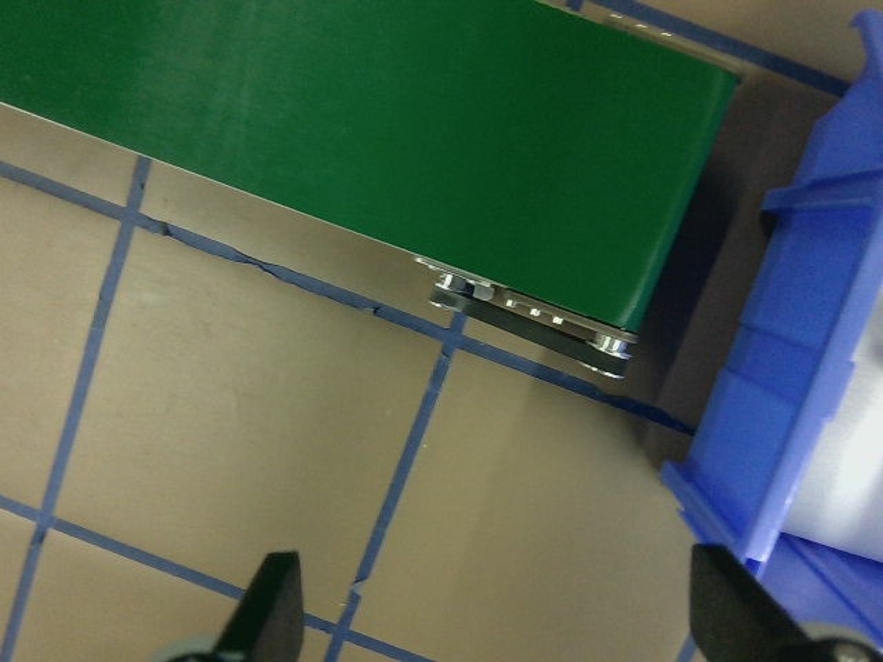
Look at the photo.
Input: Move the end effector until it points at the blue plastic bin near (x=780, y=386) — how far in each direction, sideways and vertical?
Output: Right by 16.5 cm and up by 0.8 cm
Input: Measured only along the gripper's pointing direction, how far away from the fingertips is the blue plastic bin?
Output: 18.1 cm
